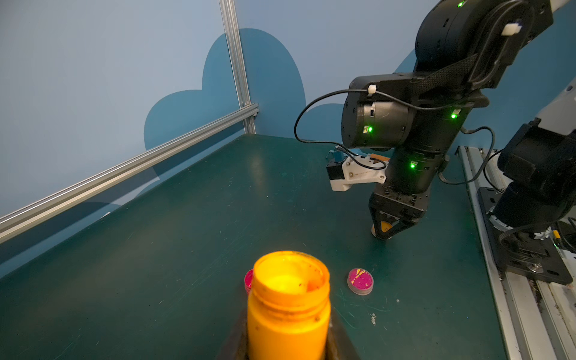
From the viewpoint of this photo, the orange paint jar at pixel <288, 308> is 61 millimetres away.
The image puts the spot at pixel <439, 137> at a depth of 220 millimetres.
The estimated depth of the spot at pixel <409, 200> from the camera is 265 millimetres.
The camera sees the spot at pixel <402, 114> at a depth of 207 millimetres.
The estimated depth of the spot at pixel <87, 53> from the camera is 403 millimetres.
